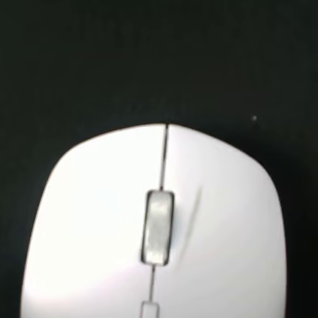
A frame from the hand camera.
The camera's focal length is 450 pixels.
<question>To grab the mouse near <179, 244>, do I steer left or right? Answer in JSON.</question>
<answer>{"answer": "right"}</answer>
